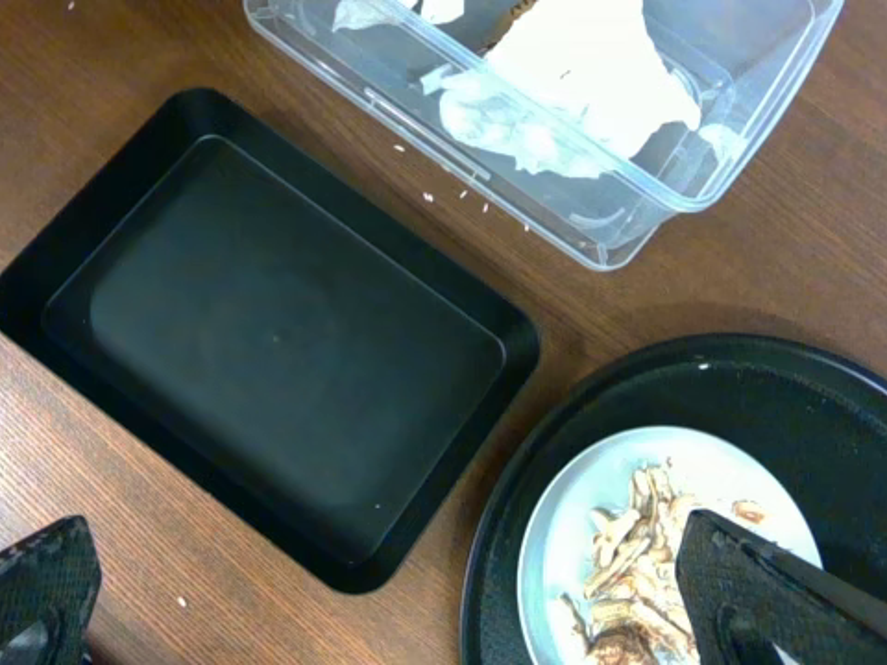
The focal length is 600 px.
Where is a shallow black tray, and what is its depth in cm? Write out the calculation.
Pixel: (307, 359)
Edges: (86, 187), (458, 474)
Span in pixels = √((458 − 86)² + (474 − 187)²) = 470 px
Real span ≈ 27.8 cm
Distance from the camera = focal length × real span ÷ span in pixels = 600 × 27.8 ÷ 470 = 35.5 cm
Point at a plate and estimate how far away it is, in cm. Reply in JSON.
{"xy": [714, 471], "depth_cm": 37.2}
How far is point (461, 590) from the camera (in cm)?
35.4
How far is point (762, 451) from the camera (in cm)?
38.7
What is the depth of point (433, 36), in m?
0.32
